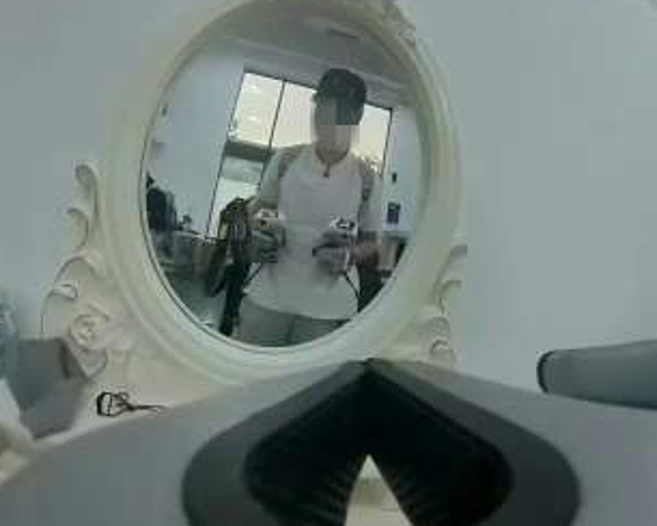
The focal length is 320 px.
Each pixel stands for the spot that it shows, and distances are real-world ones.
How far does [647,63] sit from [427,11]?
919 millimetres

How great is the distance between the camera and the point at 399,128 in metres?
0.516

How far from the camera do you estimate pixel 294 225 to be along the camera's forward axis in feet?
1.684

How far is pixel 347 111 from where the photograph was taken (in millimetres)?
498

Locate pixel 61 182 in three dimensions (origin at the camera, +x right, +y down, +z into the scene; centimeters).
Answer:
(-39.0, -10.2, 39.6)

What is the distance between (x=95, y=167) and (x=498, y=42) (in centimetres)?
74.7

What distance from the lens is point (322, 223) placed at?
0.521 metres

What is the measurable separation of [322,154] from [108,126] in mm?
327

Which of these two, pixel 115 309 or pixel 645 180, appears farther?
pixel 645 180

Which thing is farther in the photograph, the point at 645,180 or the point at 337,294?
the point at 645,180

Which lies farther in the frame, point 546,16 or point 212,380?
point 546,16

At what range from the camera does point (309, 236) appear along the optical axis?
520mm

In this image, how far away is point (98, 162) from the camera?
39.8cm

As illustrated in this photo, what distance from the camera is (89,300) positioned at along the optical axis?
426 millimetres

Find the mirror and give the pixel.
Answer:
(294,186)

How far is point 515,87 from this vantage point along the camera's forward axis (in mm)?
524

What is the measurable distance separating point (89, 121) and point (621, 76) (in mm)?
1244

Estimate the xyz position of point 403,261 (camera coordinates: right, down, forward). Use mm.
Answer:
(126, 0, 539)
